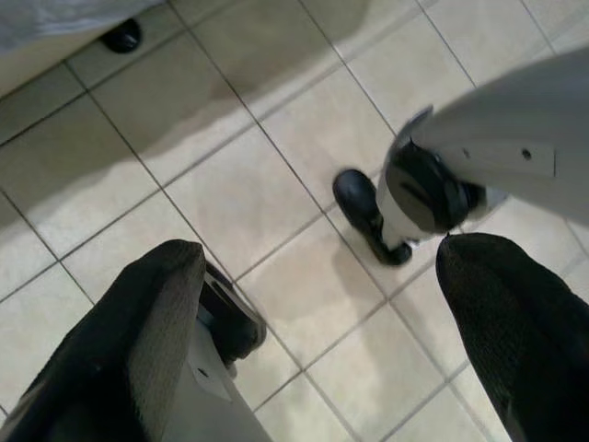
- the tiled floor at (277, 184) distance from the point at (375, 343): 32.7 centimeters
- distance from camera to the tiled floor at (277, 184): 62.3 centimeters
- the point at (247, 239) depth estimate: 61.7 centimeters
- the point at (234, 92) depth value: 60.7 centimeters
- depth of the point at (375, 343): 65.2 centimeters
